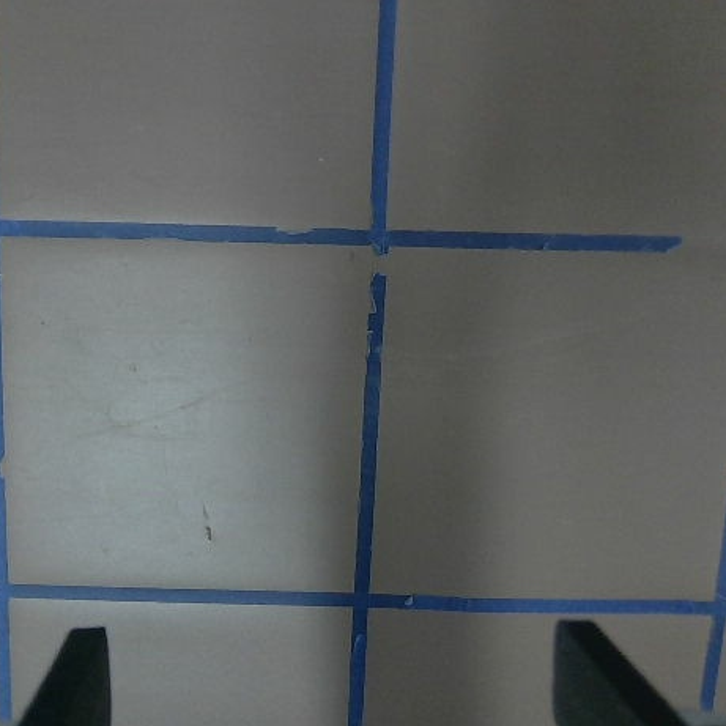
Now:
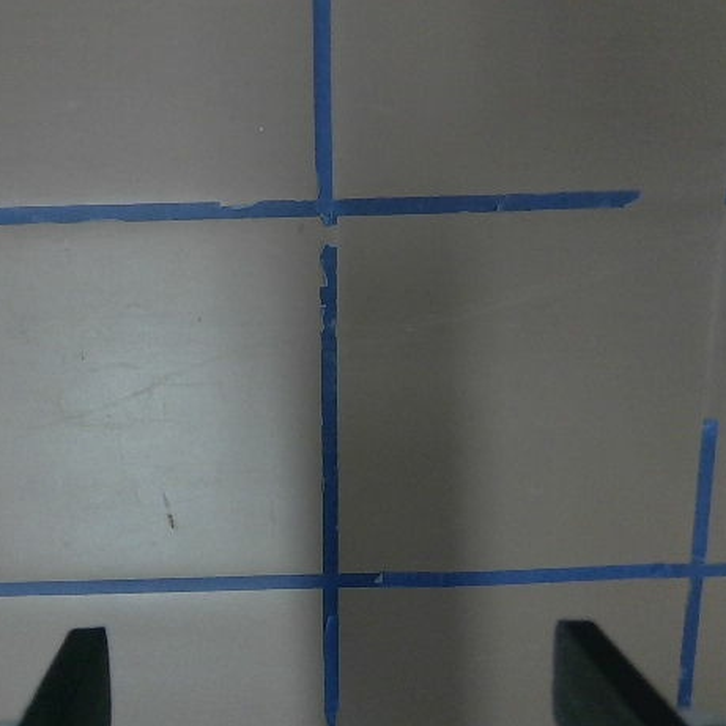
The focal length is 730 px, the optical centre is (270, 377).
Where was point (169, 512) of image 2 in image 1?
[207, 524]
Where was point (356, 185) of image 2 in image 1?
[409, 217]
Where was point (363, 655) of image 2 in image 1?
[388, 676]
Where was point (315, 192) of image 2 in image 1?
[369, 222]
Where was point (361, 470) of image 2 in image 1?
[397, 493]
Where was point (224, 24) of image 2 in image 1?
[291, 58]
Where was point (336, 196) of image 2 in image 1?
[388, 226]
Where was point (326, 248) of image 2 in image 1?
[377, 276]
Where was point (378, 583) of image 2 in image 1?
[408, 605]
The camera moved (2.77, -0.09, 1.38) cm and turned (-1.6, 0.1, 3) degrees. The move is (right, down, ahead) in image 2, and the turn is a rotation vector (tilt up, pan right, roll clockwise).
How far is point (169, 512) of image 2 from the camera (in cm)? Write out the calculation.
In image 1: (207, 524)
Lens distortion: small
With the camera's turn undone = (207, 524) rotated by (1.6, -0.1, -3) degrees = (213, 506)
Disparity in x = 213 − 169 = 44 px
Pixels from centre = 213 − 270 = -57 px
Depth = (focal length × move right − pixels from centre × move ahead) ÷ disparity = (730 × 2.77 − (-57) × 1.38) ÷ 44 = (2022.1 − (-78.66)) ÷ 44 = 2100.76 ÷ 44 = 47.7 cm
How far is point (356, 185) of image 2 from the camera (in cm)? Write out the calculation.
In image 1: (409, 217)
Lens distortion: small
With the camera's turn undone = (409, 217) rotated by (1.6, -0.1, -3) degrees = (399, 188)
Disparity in x = 399 − 356 = 43 px
Pixels from centre = 399 − 270 = 129 px
Depth = (focal length × move right − pixels from centre × move ahead) ÷ disparity = (730 × 2.77 − 129 × 1.38) ÷ 43 = (2022.1 − 178.02) ÷ 43 = 1844.08 ÷ 43 = 42.9 cm
